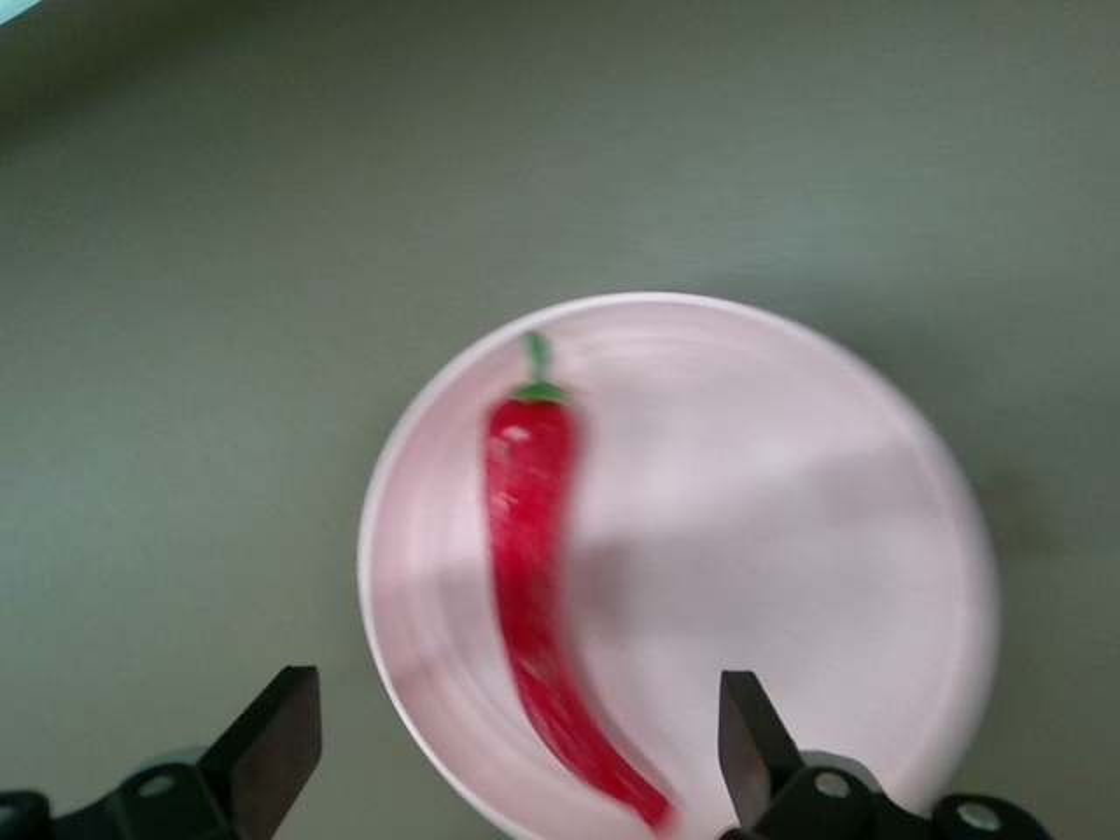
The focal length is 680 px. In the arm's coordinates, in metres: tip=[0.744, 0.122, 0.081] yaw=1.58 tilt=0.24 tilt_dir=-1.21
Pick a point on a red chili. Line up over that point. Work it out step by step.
Red chili: pixel (531, 427)
Where the gripper would land: (584, 568)
Gap right in the picture ≈ -0.017 m
Gap up in the picture ≈ 0.051 m
Picture right, in the arm's axes = (cos(yaw), sin(yaw)) = (cos(1.58), sin(1.58)) = (-0.009, 1.000)
Picture up, in the arm's axes = (-sin(yaw), cos(yaw)) = (-1.000, -0.009)
Move = gap right · picture right + gap up · picture up = -0.017 · (-0.009, 1.000) + 0.051 · (-1.000, -0.009) = (-0.051, -0.017) m
Goal = tip + move = (0.744, 0.122) + (-0.051, -0.017) = (0.693, 0.105) m
Distance to move = √((-0.051)² + (-0.017)²) = 0.054 m
Lined up before moving (within 0.02 m)? 0.054 ≥ 0.02, so no
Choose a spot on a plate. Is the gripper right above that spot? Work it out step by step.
Plate: pixel (776, 524)
Where the gripper would land: (584, 568)
Gap right in the picture ≈ 0.064 m
Gap up in the picture ≈ 0.018 m
Picture right, in the arm's axes = (cos(yaw), sin(yaw)) = (cos(1.58), sin(1.58)) = (-0.009, 1.000)
Picture up, in the arm's axes = (-sin(yaw), cos(yaw)) = (-1.000, -0.009)
Move = gap right · picture right + gap up · picture up = 0.064 · (-0.009, 1.000) + 0.018 · (-1.000, -0.009) = (-0.019, 0.064) m
Goal = tip + move = (0.744, 0.122) + (-0.019, 0.064) = (0.725, 0.186) m
Distance to move = √((-0.019)² + 0.064²) = 0.067 m
Lined up (within 0.02 m)? 0.067 ≥ 0.02, so no
